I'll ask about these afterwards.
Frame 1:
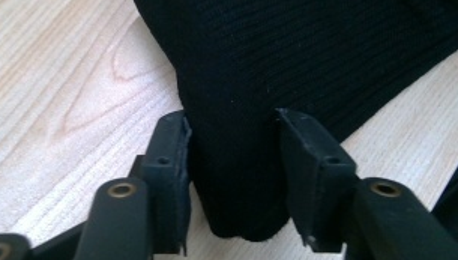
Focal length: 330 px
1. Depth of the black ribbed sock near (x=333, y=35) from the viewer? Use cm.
12.0
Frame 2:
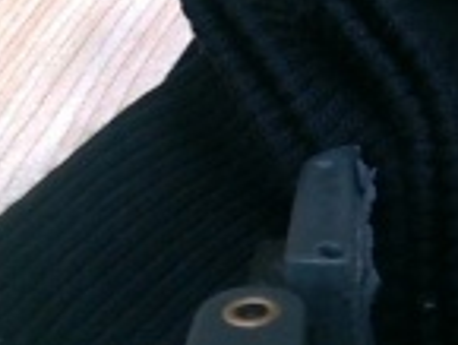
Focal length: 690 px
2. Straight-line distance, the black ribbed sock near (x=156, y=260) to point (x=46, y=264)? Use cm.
1.7
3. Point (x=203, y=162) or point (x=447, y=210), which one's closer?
point (x=447, y=210)
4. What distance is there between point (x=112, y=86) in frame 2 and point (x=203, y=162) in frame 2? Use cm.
4.8
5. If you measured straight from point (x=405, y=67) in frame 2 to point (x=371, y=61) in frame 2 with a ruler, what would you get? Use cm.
0.5
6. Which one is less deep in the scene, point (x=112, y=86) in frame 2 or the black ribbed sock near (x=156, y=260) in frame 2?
black ribbed sock near (x=156, y=260) in frame 2
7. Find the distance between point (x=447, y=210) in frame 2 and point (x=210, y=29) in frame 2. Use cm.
4.3
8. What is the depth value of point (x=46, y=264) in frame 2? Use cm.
11.1
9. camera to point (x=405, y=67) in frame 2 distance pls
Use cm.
9.4
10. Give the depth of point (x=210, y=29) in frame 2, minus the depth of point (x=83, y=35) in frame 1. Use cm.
-2.1
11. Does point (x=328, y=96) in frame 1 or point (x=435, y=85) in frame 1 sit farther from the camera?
point (x=435, y=85) in frame 1
